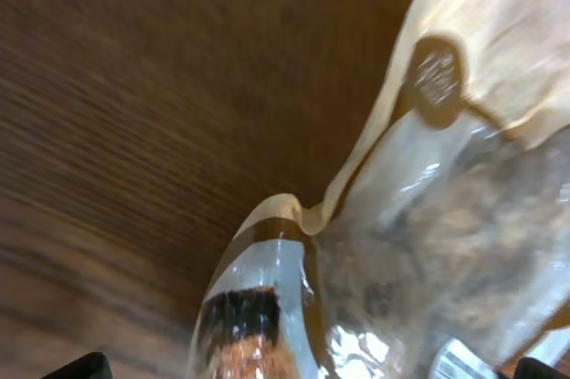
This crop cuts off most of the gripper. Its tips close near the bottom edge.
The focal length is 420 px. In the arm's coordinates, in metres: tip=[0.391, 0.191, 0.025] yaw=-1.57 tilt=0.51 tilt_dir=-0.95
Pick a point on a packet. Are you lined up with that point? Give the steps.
Packet: pixel (388, 290)
Spot straight below the gripper: (285, 350)
Gap right in the picture ≈ 0.039 m
Gap up in the picture ≈ 0.009 m
Picture right, in the arm's axes = (cos(yaw), sin(yaw)) = (cos(-1.57), sin(-1.57)) = (0.001, -1.000)
Picture up, in the arm's axes = (-sin(yaw), cos(yaw)) = (1.000, 0.001)
Move = gap right · picture right + gap up · picture up = 0.039 · (0.001, -1.000) + 0.009 · (1.000, 0.001) = (0.009, -0.039) m
Target = tip + move = (0.391, 0.191) + (0.009, -0.039) = (0.400, 0.152) m
Length of the move = √(0.009² + (-0.039)²) = 0.040 m
Lined up (within 0.02 m)? 0.040 ≥ 0.02, so no
